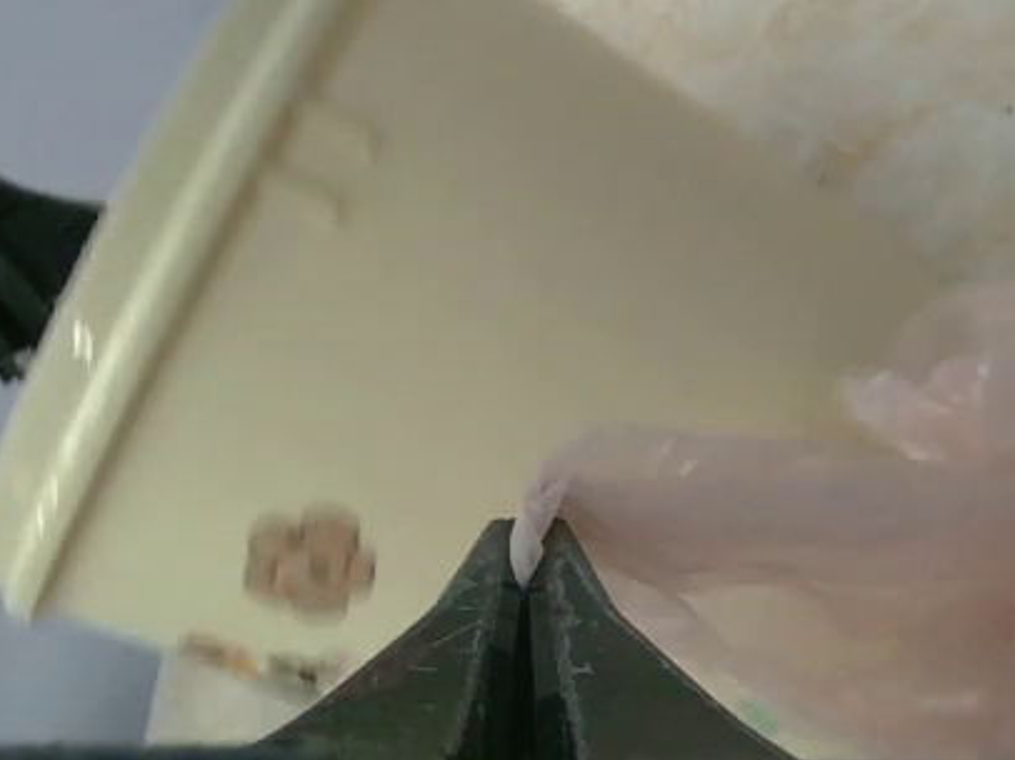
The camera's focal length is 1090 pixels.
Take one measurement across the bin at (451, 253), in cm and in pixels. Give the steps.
Physical size ≈ 17.9 cm
Opposite edges: (248, 673), (636, 66)
Size in the image = √((636 − 248)² + (673 − 66)²) = 720 px
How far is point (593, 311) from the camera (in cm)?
25.0
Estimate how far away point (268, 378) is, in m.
0.225
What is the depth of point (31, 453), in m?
0.222
